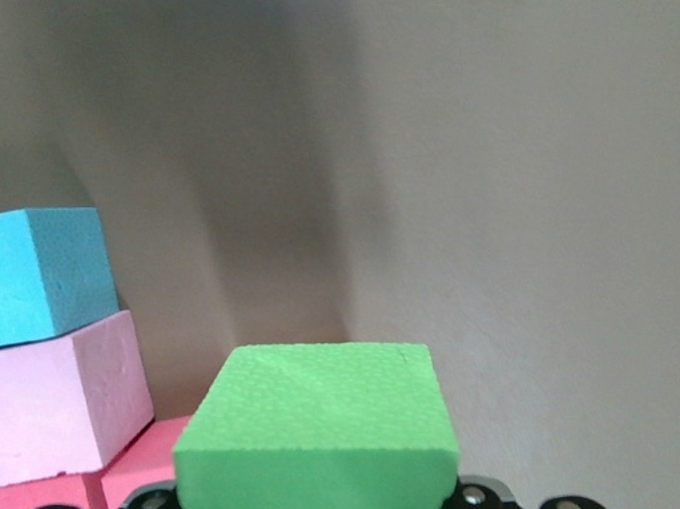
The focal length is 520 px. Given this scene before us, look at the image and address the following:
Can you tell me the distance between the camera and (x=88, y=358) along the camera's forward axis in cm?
24.6

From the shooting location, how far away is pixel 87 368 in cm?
24.4

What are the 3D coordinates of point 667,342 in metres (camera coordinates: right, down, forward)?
(0.181, 0.049, 0.276)

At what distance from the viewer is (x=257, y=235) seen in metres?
0.284

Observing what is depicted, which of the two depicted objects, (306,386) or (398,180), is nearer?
(306,386)

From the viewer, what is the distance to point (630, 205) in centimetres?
27.0

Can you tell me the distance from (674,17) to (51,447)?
37.4 centimetres

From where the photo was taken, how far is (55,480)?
240 mm

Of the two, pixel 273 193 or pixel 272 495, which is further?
pixel 273 193

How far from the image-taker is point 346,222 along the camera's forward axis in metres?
0.281

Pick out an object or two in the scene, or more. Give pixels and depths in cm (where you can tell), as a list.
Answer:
- green block (314, 463): 10.4 cm
- pink block (48, 400): 23.8 cm
- crimson block (79, 500)
- light blue block (19, 281): 23.3 cm

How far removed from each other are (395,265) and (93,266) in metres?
0.160

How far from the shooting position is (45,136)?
287 millimetres

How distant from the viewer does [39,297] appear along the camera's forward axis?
233 millimetres

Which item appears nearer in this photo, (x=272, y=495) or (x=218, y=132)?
(x=272, y=495)

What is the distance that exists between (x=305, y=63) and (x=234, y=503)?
0.227m

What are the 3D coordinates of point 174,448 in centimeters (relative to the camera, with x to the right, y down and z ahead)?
(-3.4, 4.0, 10.7)

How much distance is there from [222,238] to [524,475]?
0.217m
